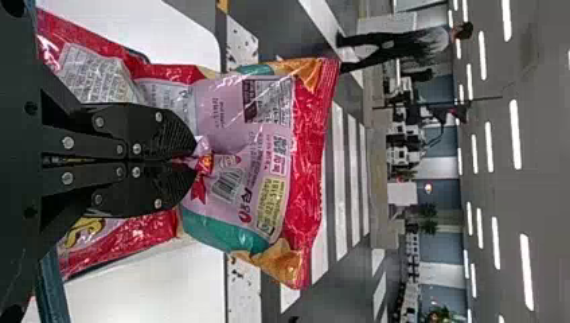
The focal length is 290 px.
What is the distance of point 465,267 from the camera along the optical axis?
1241.2 centimetres

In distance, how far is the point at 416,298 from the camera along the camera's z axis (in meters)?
10.807

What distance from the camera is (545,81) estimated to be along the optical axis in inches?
156.36

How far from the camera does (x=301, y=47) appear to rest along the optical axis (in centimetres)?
320.0

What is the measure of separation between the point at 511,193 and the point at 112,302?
23.305 ft

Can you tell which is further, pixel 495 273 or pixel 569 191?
pixel 495 273

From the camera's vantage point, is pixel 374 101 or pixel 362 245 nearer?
pixel 362 245

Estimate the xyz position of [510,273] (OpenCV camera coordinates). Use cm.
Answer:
(469.6, 237.6, 602.4)

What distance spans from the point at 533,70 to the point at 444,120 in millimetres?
1647

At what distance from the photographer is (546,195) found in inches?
161.28

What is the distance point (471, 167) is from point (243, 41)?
10.584m

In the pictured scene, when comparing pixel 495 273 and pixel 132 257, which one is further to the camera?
pixel 495 273

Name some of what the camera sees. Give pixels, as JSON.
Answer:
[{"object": "snack bag", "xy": [250, 152]}]

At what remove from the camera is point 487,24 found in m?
6.933

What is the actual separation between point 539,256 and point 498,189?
269.1 centimetres

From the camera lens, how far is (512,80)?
529.5 cm

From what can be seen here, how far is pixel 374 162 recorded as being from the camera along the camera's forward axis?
6.846 m

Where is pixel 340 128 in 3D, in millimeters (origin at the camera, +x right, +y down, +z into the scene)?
(858, -488, 4500)
